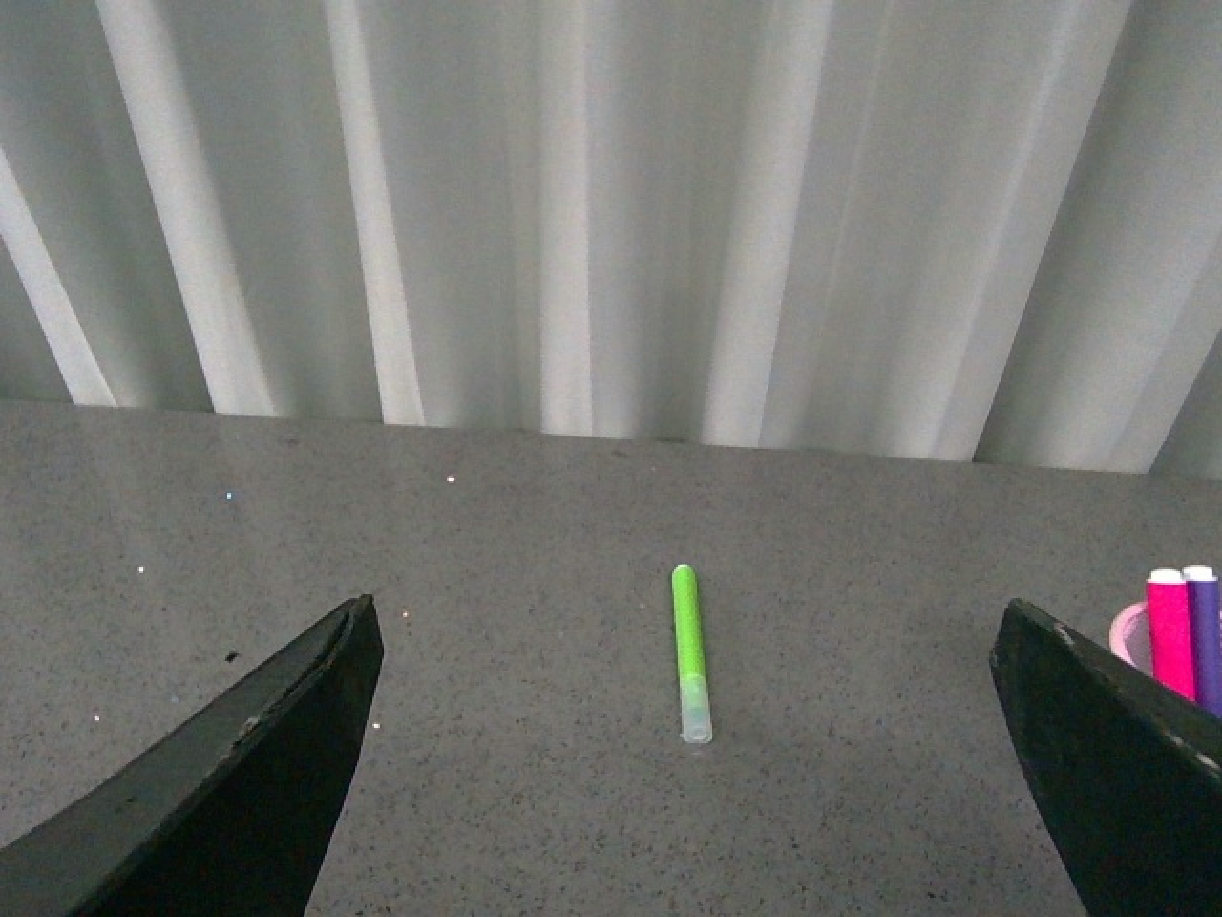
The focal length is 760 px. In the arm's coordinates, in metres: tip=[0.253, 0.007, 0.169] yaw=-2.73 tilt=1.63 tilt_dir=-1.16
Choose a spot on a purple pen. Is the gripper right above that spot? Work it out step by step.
Purple pen: pixel (1203, 583)
Going straight down, the gripper lands: below the picture
Error right in the picture ≈ 0.270 m
Error up in the picture ≈ 0.207 m
Picture right, in the arm's axes = (cos(yaw), sin(yaw)) = (cos(-2.73), sin(-2.73)) = (-0.916, -0.400)
Picture up, in the arm's axes = (-sin(yaw), cos(yaw)) = (0.400, -0.916)
Move = error right × picture right + error up × picture up = 0.270 × (-0.916, -0.400) + 0.207 × (0.400, -0.916) = (-0.165, -0.298) m
New position = tip + move = (0.253, 0.007) + (-0.165, -0.298) = (0.088, -0.291) m
Distance to move = √((-0.165)² + (-0.298)²) = 0.341 m
Lined up (within 0.02 m)? 0.341 ≥ 0.02, so no
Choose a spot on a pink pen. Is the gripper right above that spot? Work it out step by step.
Pink pen: pixel (1165, 587)
Going straight down, the gripper lands: below the picture
Error right in the picture ≈ 0.259 m
Error up in the picture ≈ 0.213 m
Picture right, in the arm's axes = (cos(yaw), sin(yaw)) = (cos(-2.73), sin(-2.73)) = (-0.916, -0.400)
Picture up, in the arm's axes = (-sin(yaw), cos(yaw)) = (0.400, -0.916)
Move = error right × picture right + error up × picture up = 0.259 × (-0.916, -0.400) + 0.213 × (0.400, -0.916) = (-0.152, -0.299) m
New position = tip + move = (0.253, 0.007) + (-0.152, -0.299) = (0.101, -0.292) m
Distance to move = √((-0.152)² + (-0.299)²) = 0.335 m
Lined up (within 0.02 m)? 0.335 ≥ 0.02, so no
